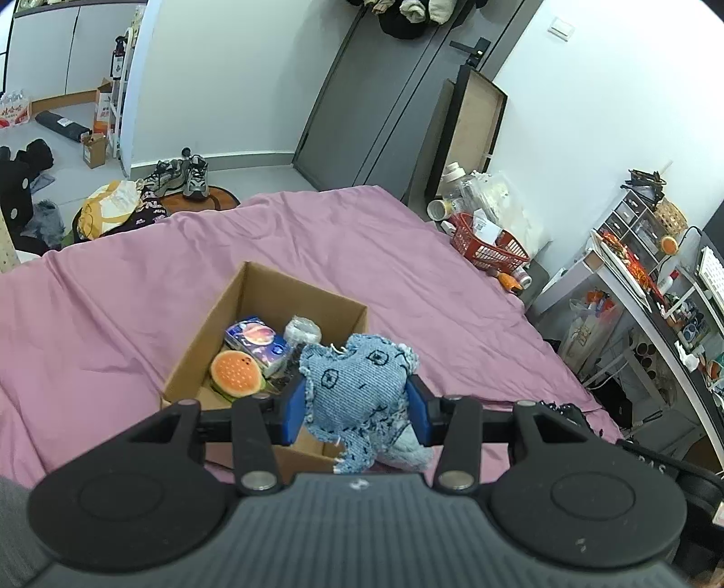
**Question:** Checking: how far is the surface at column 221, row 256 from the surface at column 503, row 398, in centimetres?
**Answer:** 48.0 cm

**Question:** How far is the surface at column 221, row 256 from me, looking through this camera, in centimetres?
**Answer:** 46.7 cm

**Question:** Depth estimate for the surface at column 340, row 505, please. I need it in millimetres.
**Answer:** 53 mm

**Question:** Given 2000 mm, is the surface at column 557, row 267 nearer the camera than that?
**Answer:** Yes

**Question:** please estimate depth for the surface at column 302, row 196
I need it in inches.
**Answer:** 25.9 in

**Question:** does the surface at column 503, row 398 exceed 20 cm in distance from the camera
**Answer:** Yes

